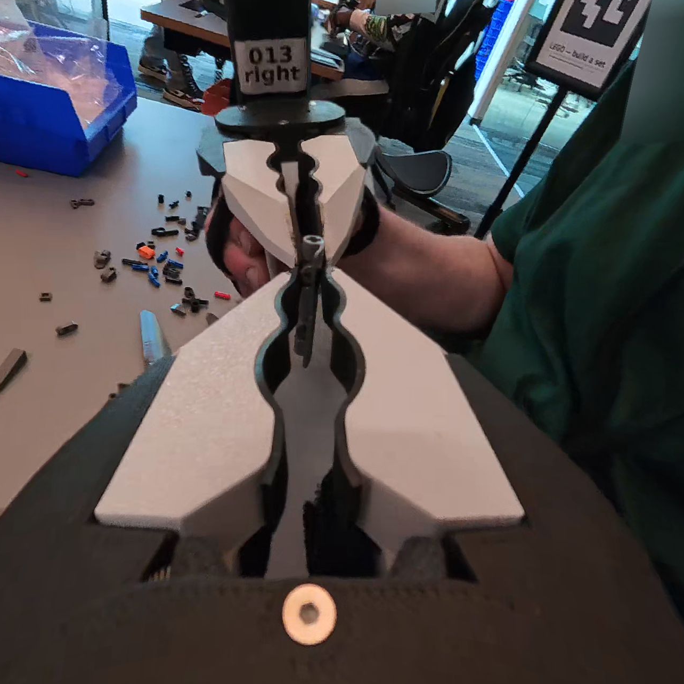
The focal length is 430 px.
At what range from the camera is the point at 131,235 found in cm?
43.6

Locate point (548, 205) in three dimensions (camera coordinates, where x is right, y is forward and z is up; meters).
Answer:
(0.164, 0.351, 0.111)

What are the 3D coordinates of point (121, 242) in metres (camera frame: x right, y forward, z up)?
(-0.230, 0.423, 0.105)

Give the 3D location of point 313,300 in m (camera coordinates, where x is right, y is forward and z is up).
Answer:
(-0.010, 0.147, 0.015)

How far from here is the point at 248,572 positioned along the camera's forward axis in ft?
0.839

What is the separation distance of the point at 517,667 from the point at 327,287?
0.091 m

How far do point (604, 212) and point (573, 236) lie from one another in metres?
0.023

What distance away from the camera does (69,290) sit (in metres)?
0.360

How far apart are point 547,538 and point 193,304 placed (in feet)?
1.202

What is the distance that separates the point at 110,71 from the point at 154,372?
2.191ft

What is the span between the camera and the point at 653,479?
0.250 meters

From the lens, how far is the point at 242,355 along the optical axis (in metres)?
0.093

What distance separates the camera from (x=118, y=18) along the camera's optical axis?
3491mm

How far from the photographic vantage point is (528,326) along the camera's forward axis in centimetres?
33.3

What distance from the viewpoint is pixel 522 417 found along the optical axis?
0.272ft

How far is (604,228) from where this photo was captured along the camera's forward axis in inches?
11.22
